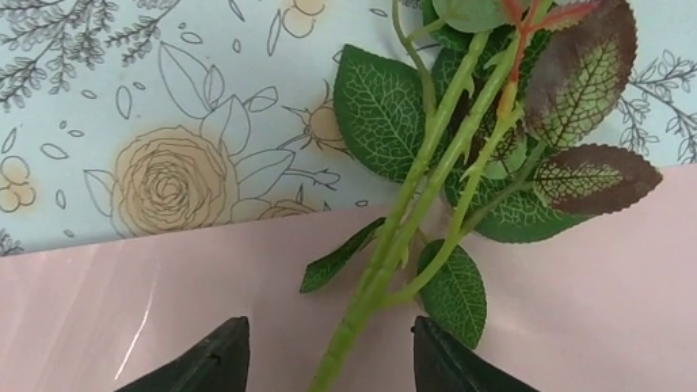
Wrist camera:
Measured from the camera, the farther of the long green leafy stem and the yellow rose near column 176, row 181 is the yellow rose.
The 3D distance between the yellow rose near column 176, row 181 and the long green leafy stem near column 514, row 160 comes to 4 inches.
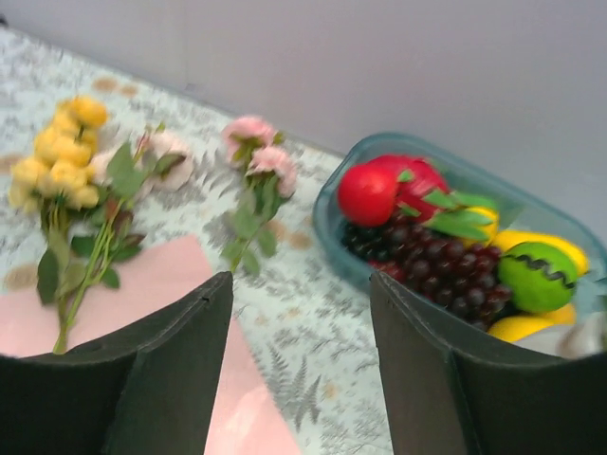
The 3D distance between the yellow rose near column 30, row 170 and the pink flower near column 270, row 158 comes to 11 inches.
